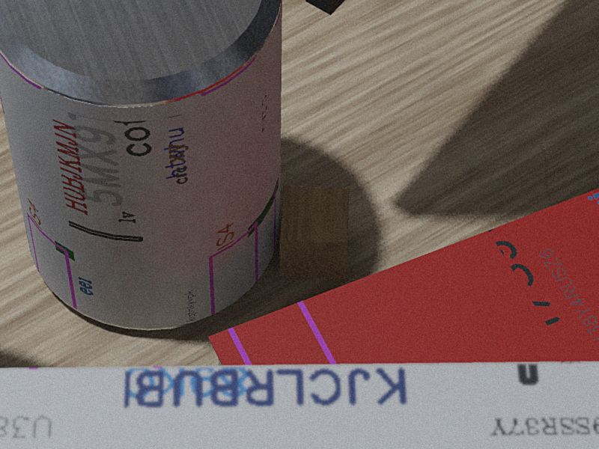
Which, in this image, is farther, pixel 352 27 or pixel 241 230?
pixel 352 27

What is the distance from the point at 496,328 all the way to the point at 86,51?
138 millimetres

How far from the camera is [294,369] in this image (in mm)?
269

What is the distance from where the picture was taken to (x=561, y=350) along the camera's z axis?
0.486 metres

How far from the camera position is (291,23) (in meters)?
0.582

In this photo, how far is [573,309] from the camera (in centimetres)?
49.4

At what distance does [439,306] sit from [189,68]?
109mm

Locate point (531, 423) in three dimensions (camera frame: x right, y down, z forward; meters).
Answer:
(0.034, 0.029, 0.264)

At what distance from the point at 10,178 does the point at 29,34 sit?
0.118 m

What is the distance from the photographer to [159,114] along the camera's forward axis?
431 mm

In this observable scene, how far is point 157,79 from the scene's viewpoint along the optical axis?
427 mm

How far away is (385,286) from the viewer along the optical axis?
19.58 inches

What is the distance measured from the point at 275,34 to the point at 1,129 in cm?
13.9

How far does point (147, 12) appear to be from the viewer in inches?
17.25

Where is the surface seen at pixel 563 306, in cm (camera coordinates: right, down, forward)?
(7.2, 2.2, 49.4)

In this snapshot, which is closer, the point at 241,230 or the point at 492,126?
the point at 241,230

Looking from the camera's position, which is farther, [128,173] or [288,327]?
[288,327]

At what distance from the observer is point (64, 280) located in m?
0.504

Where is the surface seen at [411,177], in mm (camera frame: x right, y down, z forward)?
(34, -14, 548)

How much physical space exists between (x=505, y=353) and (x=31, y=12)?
6.13 inches

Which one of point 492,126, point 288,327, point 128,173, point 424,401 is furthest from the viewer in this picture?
point 492,126

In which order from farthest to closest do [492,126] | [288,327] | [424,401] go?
1. [492,126]
2. [288,327]
3. [424,401]

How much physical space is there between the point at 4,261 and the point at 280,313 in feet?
0.295
